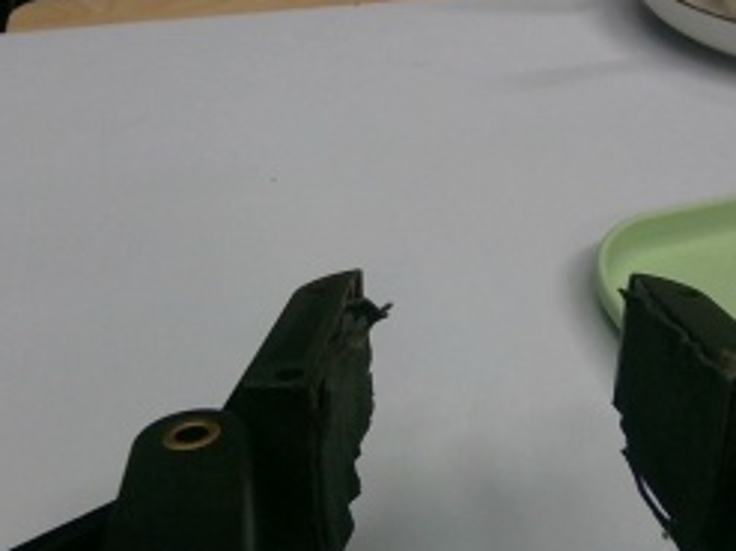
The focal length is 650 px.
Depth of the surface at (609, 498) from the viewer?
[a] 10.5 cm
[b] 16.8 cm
b
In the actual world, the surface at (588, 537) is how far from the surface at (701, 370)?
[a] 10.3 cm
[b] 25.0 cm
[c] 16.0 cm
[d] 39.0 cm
a
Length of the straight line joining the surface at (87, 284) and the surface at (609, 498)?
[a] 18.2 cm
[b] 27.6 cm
a
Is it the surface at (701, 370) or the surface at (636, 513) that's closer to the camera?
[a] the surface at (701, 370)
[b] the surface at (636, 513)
a
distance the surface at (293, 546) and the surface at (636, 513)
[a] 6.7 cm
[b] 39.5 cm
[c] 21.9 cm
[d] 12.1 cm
d
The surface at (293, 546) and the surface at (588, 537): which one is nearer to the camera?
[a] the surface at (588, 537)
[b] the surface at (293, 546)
b
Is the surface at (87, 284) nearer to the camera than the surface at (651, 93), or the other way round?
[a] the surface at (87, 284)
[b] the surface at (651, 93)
a
